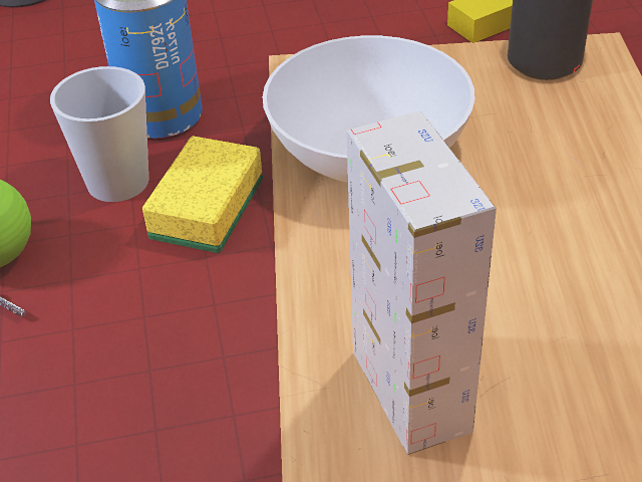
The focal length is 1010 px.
Next: the sponge located at 204,194 or the block located at 479,17, which is closer to the camera? the sponge
Need depth of the cup located at 106,139 from the camera. I need it in inches. roughly 27.6 inches
What depth would a depth sensor at the camera report for the bowl located at 361,94, in inches? roughly 31.7 inches
